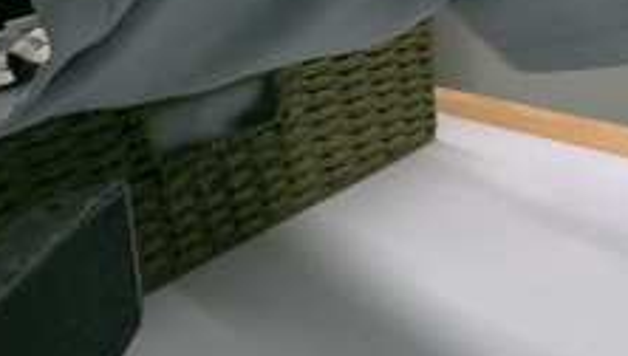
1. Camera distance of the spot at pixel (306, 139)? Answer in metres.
It's 0.408 metres away.
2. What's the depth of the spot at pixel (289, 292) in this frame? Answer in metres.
Its depth is about 0.343 metres.
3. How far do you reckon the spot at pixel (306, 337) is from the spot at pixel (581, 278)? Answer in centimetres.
About 14.6 centimetres, straight-line.
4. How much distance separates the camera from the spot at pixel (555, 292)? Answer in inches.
Somewhere near 12.0 inches.
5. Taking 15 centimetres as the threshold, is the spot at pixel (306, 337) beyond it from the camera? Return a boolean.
true
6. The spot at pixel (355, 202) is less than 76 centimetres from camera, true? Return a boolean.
true
